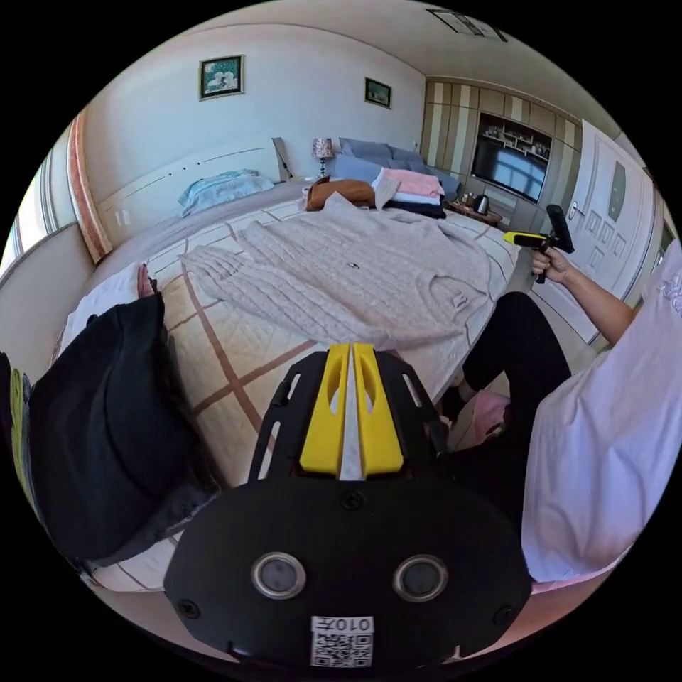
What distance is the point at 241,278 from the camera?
34.7 cm

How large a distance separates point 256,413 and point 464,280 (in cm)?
48.8

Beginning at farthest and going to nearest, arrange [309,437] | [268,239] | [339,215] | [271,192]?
[271,192]
[339,215]
[268,239]
[309,437]

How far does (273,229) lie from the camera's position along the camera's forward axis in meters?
0.556

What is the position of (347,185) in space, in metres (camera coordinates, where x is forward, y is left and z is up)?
(0.761, -0.021, 0.771)

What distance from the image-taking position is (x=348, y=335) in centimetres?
27.3

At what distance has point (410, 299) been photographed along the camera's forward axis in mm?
340

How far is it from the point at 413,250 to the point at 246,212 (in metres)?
0.893

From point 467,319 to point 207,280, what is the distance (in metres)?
0.557

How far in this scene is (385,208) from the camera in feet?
2.555

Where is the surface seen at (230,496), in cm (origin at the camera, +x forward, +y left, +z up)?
(4.5, 3.4, -4.5)

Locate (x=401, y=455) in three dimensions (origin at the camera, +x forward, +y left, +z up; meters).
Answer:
(0.063, -0.021, -0.038)

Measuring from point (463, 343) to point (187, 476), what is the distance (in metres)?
0.442

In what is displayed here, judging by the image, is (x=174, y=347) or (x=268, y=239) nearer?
(x=174, y=347)

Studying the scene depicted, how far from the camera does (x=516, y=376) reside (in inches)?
17.26

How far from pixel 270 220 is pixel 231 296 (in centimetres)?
57.4

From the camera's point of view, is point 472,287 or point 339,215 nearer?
point 472,287

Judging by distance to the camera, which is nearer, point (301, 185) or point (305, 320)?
point (305, 320)

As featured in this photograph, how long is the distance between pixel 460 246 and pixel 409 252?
24.8cm

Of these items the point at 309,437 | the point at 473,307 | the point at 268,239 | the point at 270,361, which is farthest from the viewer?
the point at 268,239

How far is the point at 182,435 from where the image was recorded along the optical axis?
0.108 metres

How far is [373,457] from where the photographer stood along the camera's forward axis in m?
0.063

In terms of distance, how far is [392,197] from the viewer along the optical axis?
737 millimetres
